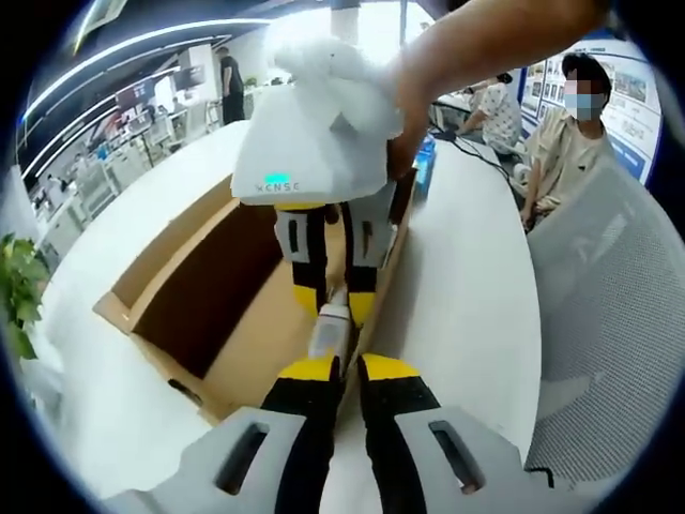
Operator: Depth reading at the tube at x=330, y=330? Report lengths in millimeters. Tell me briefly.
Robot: Roughly 169 mm from the viewpoint.
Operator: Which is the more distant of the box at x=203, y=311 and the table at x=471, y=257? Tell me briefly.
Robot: The table is more distant.
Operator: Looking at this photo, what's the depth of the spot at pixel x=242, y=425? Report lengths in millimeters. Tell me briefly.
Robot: Its depth is about 45 mm.
